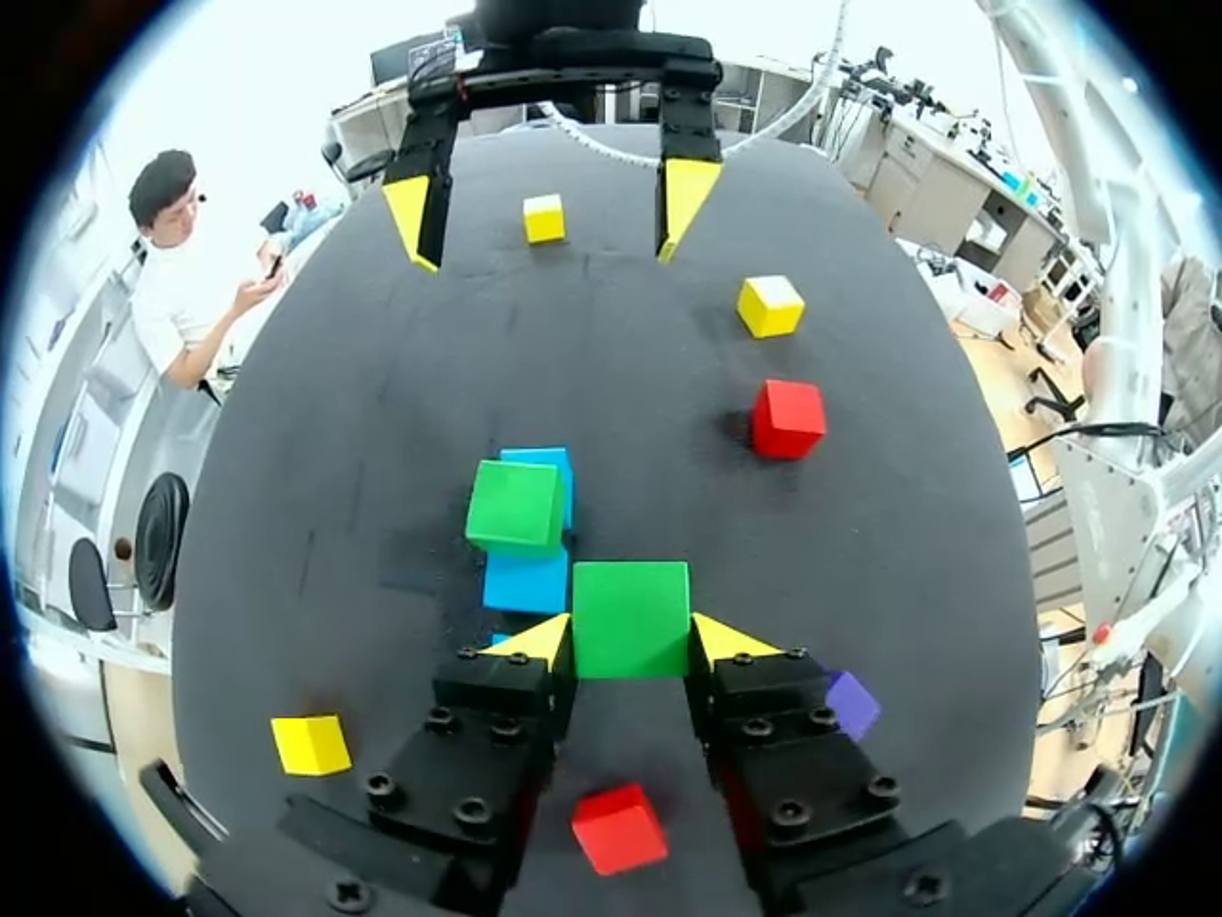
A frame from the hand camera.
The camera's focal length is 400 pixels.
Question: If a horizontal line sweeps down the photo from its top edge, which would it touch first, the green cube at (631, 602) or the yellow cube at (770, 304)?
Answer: The yellow cube

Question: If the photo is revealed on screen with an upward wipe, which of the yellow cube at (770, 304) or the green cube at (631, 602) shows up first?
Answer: The green cube

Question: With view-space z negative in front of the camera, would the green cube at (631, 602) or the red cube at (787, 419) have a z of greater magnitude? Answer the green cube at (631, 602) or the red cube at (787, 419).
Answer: The red cube

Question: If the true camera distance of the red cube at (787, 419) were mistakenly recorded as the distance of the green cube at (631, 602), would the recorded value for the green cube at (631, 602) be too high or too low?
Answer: Too high

